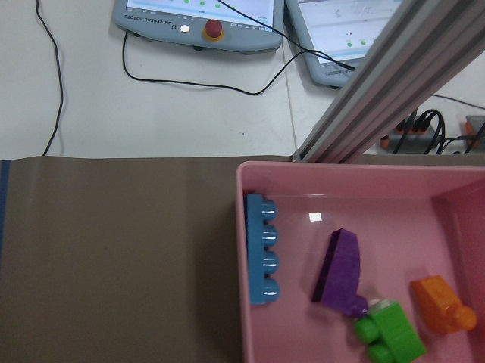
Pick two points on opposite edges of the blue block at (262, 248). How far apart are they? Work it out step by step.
Actual size ≈ 12.6 cm
Edges: (260, 194), (265, 303)
Size in the image = √((265 − 260)² + (303 − 194)²) = 109 px
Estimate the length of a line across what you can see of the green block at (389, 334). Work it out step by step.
Actual size ≈ 5.4 cm
Edges: (369, 346), (409, 323)
Size in the image = √((409 − 369)² + (346 − 323)²) = 46 px
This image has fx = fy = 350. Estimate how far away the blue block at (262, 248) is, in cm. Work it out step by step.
Depth = focal length × actual size ÷ size in the image = 350 × 12.6 ÷ 109 = 40.5 cm
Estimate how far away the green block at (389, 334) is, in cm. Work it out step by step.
Depth = focal length × actual size ÷ size in the image = 350 × 5.4 ÷ 46 = 41.1 cm
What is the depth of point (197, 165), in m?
0.47
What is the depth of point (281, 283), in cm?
43.3
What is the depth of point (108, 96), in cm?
60.2
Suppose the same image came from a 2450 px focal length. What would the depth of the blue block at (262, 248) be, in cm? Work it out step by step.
Depth = focal length × actual size ÷ size in the image = 2450 × 12.6 ÷ 109 = 283.2 cm
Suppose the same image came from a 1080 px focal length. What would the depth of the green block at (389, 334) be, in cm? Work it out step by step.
Depth = focal length × actual size ÷ size in the image = 1080 × 5.4 ÷ 46 = 126.8 cm
